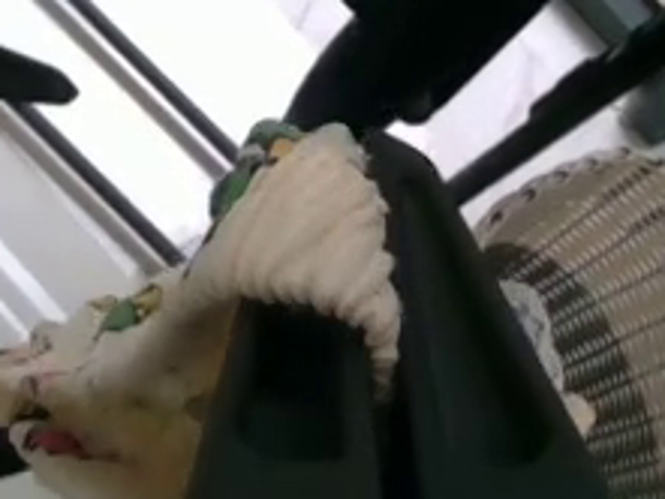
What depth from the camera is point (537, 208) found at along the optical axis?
0.786 m

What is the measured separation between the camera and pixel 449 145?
1.214 metres

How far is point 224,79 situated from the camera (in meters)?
1.099

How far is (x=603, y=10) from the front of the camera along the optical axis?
1.359m

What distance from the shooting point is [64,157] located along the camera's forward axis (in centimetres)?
97.6

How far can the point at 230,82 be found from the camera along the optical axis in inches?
43.36

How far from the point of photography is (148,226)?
100.2 centimetres

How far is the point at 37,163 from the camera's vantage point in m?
0.949

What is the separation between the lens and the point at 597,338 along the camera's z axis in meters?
0.852
